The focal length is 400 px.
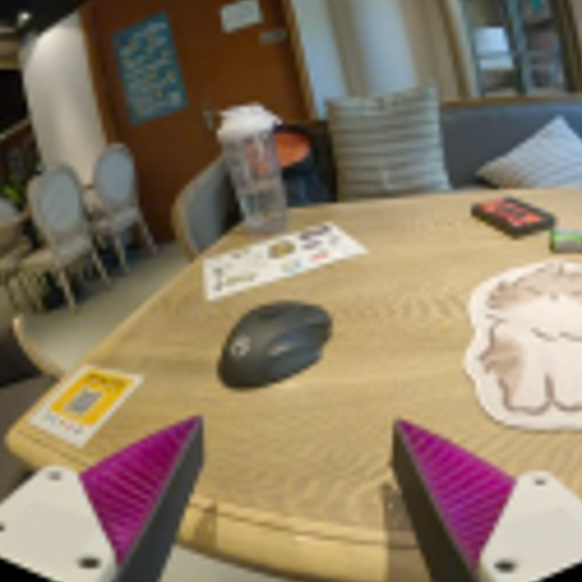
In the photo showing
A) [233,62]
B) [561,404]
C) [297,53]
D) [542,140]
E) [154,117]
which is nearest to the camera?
[561,404]

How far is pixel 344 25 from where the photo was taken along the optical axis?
2369mm

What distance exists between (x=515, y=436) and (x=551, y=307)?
162 millimetres

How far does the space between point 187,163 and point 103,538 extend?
358.7 centimetres

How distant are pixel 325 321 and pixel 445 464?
25.7 cm

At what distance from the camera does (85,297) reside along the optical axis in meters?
3.075

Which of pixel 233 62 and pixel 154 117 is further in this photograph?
pixel 154 117

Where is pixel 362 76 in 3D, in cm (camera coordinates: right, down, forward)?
(49.6, -149.2, 250.3)

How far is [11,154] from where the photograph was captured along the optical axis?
15.335 ft

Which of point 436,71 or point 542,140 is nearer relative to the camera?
point 542,140

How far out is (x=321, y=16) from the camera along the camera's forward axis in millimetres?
2409

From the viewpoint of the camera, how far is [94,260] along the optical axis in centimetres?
307.1

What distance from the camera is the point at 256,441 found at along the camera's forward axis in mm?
277

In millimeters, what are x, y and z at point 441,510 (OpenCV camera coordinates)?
(39, 58, 90)

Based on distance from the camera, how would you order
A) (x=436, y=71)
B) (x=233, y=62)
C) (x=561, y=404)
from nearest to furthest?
(x=561, y=404), (x=436, y=71), (x=233, y=62)

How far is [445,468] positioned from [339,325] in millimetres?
278

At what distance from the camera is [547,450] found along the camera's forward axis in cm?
19.7

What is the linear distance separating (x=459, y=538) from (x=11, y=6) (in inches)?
168.16

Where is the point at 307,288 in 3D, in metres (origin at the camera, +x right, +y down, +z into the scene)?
(0.019, -0.003, 0.478)

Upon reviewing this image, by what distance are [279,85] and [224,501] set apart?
311.2 centimetres

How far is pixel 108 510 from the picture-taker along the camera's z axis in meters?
0.087

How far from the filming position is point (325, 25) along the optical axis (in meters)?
2.450

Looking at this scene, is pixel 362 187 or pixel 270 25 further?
pixel 270 25
